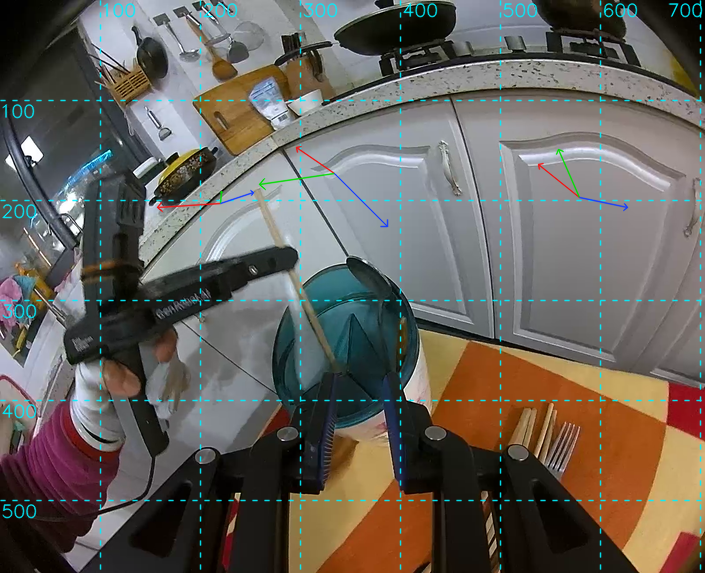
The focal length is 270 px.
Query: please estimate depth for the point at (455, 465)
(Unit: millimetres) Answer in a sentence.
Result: That's 61 millimeters.
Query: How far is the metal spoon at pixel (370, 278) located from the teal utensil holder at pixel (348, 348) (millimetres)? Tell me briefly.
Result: Close to 73 millimeters.
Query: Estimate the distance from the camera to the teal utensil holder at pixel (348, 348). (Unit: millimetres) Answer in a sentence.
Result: The teal utensil holder at pixel (348, 348) sits about 241 millimeters away.
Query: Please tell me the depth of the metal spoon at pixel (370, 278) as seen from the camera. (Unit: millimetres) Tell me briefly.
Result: Around 199 millimeters.
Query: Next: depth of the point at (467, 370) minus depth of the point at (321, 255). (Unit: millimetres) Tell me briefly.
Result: Estimated -519 millimeters.
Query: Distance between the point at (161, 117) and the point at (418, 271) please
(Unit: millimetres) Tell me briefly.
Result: roughly 1162 millimeters
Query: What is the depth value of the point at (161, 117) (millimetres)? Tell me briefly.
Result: Roughly 659 millimeters from the viewpoint.
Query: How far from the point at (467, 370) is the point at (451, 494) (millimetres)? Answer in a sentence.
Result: It's about 235 millimeters.
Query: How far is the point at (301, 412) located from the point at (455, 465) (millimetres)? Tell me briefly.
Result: Straight line: 56 millimeters.
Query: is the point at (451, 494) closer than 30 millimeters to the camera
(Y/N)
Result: N
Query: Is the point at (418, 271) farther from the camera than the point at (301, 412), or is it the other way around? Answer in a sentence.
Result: The point at (418, 271), it's more distant.
